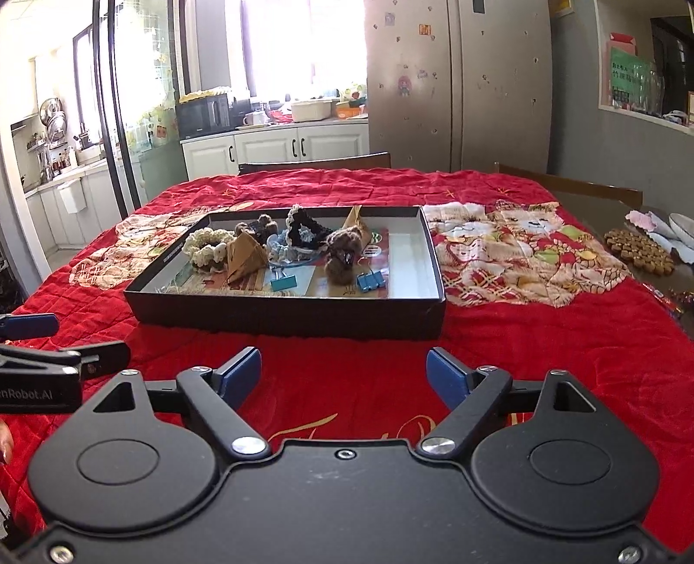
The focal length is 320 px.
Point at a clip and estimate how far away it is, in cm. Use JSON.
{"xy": [371, 280], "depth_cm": 32.9}
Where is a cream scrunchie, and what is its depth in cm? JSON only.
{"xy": [206, 249], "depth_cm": 36.0}
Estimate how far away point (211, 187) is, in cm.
72.8
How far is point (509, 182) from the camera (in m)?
0.632
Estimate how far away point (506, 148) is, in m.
1.347
